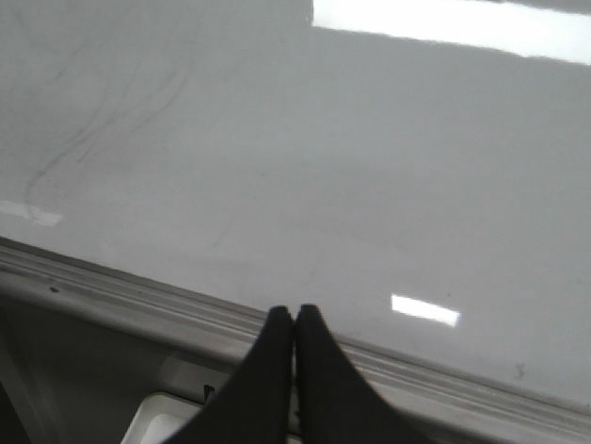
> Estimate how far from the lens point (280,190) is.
170 mm from the camera.
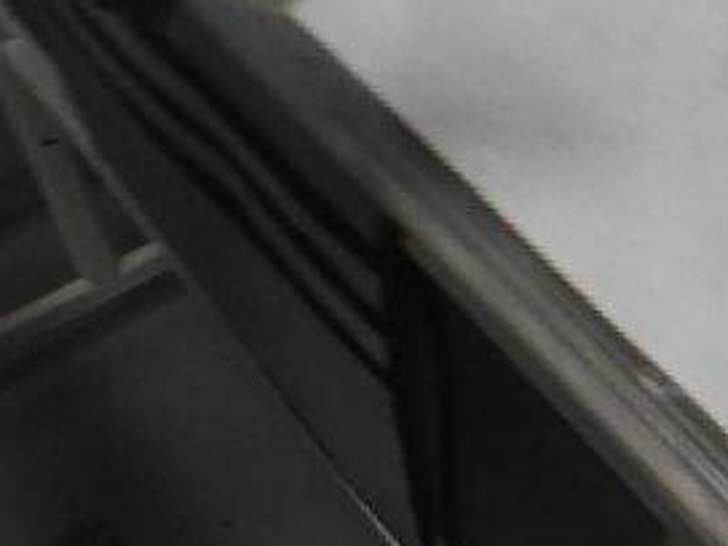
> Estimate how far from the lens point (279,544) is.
1307 mm from the camera.
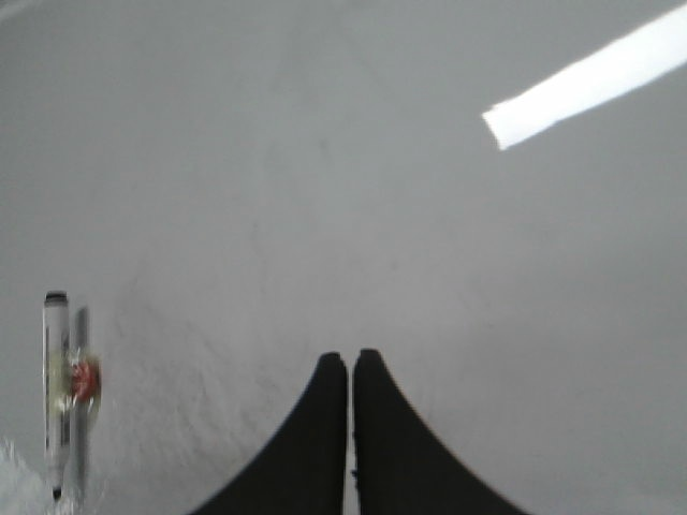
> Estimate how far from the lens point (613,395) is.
193 mm from the camera.
